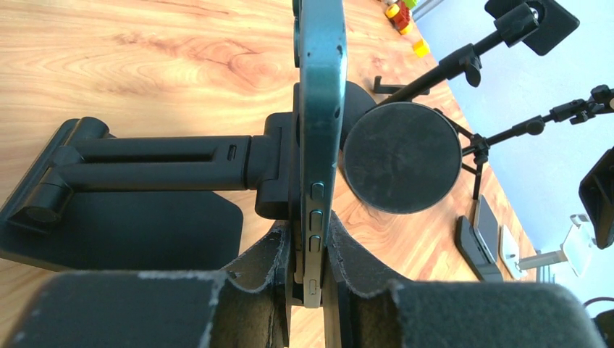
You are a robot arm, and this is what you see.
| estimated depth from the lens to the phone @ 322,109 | 2.8 in |
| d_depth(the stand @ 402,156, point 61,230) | 6.7 in |
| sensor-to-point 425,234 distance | 16.2 in |
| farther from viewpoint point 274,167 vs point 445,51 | point 445,51 |
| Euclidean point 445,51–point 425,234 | 25.1 in |
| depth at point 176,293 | 1.3 in |
